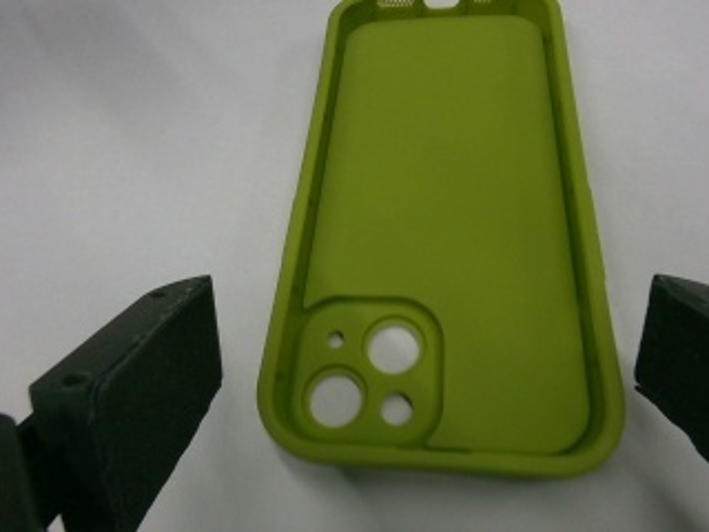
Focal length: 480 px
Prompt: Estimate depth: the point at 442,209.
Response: Close to 135 millimetres.

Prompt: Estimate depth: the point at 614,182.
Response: Close to 133 millimetres.

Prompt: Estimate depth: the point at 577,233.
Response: Close to 120 millimetres.

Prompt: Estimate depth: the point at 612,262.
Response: Close to 122 millimetres.

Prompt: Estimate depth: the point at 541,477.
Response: Close to 97 millimetres.

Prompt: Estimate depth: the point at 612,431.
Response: Close to 95 millimetres.

